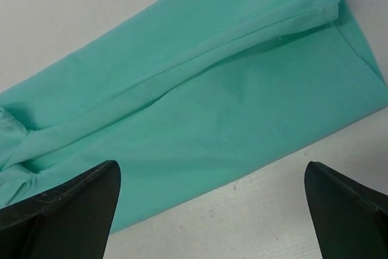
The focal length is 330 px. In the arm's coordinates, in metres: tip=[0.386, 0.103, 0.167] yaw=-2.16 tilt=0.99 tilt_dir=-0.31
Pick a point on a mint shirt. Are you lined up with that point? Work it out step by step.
Mint shirt: at (197, 116)
Going straight down, the gripper lands at: (277, 154)
Gap right in the picture: about -0.079 m
Gap up in the picture: about 0.037 m
Picture right, in the arm's axes = (cos(yaw), sin(yaw)) = (cos(-2.16), sin(-2.16)) = (-0.556, -0.831)
Picture up, in the arm's axes = (-sin(yaw), cos(yaw)) = (0.831, -0.556)
Move = gap right * picture right + gap up * picture up = -0.079 * (-0.556, -0.831) + 0.037 * (0.831, -0.556) = (0.075, 0.045) m
Goal = tip + move = (0.386, 0.103) + (0.075, 0.045) = (0.461, 0.148) m
Distance to move = sqrt(0.075^2 + 0.045^2) = 0.087 m
Lined up (within 0.02 m)? 0.087 >= 0.02, so no
